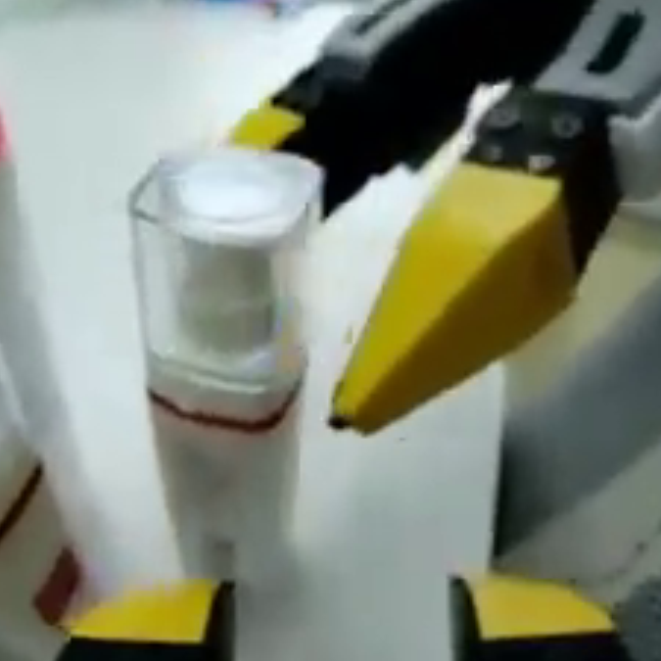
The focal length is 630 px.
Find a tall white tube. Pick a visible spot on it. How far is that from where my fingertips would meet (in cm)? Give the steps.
Where the fingertips would meet: pixel (308, 555), depth ≈ 12.4 cm
Tall white tube: pixel (221, 215), depth ≈ 8.8 cm
Ahead = object depth - fingertip depth = 8.8 - 12.4 = -3.6 cm
Right of the fingertips ≈ -1.2 cm
Down from the fingertips ≈ -6.5 cm
Straight-line distance = √(ahead² + right² + down²) = √((-3.6)² + (-1.2)² + (-6.5)²) = 7.5 cm
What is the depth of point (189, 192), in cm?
9.1
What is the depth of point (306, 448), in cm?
20.9
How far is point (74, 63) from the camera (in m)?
0.526
